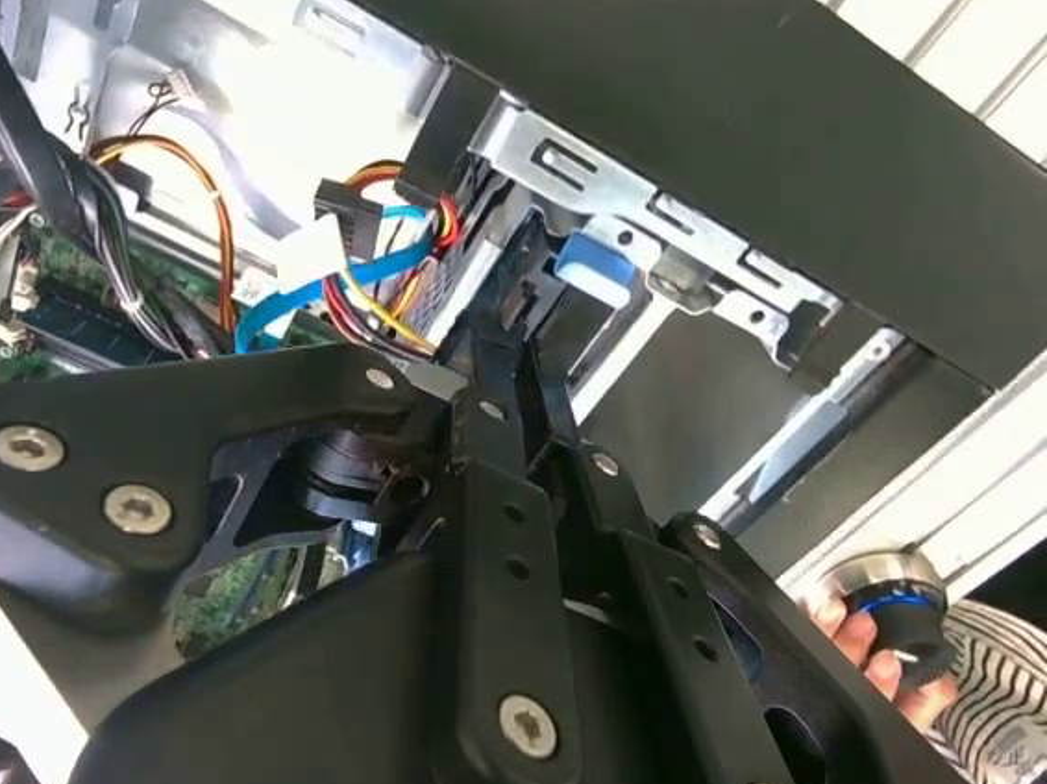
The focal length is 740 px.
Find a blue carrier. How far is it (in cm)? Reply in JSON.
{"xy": [587, 267], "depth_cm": 15.2}
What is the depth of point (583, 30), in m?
0.118
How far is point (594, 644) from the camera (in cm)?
8.7
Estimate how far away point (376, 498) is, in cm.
11.1
